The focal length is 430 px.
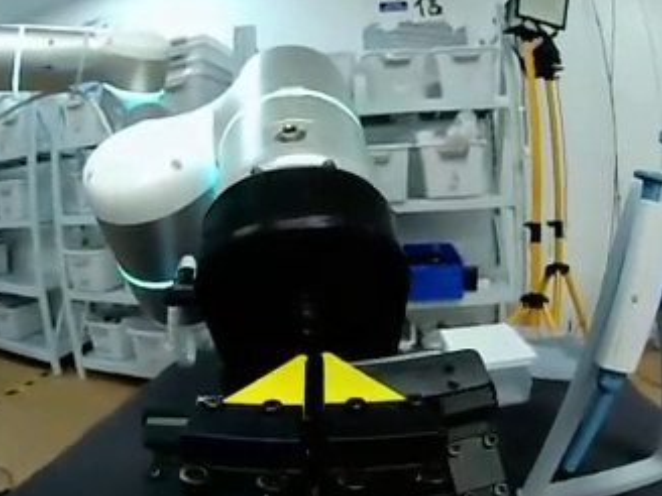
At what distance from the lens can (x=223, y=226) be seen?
0.117 metres

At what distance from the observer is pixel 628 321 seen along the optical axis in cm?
19.8

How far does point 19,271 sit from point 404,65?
3054 mm

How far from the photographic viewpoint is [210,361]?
26.90 inches

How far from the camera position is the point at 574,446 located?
227 mm

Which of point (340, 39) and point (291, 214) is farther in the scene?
point (340, 39)

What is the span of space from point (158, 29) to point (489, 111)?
209.1cm

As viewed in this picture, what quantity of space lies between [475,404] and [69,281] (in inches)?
97.51

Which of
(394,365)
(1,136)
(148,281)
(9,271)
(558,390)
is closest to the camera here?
(394,365)

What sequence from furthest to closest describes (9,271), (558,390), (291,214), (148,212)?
(9,271)
(558,390)
(148,212)
(291,214)

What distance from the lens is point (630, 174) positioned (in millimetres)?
2080

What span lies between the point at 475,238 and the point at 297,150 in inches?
86.48

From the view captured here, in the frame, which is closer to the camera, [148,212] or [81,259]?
[148,212]

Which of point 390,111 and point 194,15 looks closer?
point 390,111

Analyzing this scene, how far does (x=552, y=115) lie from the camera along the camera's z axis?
1.742m

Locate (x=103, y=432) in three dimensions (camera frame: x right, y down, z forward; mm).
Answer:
(-273, 234, 434)

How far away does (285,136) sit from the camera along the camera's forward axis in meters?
0.213

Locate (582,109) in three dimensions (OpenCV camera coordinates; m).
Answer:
(1.467, -0.762, 2.063)

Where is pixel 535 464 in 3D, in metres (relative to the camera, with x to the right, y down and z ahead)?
(0.170, 0.185, 0.293)

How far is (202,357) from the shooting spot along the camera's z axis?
27.50 inches

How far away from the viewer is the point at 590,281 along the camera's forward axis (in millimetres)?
2192

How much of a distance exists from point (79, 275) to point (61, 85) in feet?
6.101

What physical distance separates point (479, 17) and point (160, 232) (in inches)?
95.37
